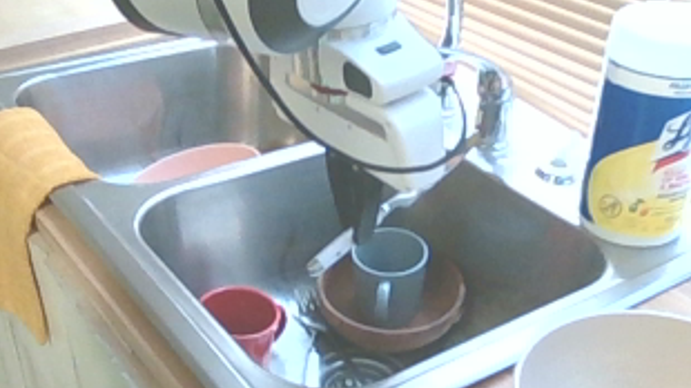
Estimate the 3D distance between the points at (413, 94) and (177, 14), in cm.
18.1
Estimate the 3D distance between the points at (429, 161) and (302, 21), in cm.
16.5
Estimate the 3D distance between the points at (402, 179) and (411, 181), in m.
0.01
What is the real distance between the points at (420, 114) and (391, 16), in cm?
7.9
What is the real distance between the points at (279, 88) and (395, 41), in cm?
15.6
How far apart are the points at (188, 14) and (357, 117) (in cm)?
17.1
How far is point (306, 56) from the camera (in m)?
0.68
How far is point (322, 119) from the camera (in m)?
0.75
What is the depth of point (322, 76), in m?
0.68
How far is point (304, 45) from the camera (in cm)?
58.7
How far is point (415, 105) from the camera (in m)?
0.66
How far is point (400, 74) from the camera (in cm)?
64.2
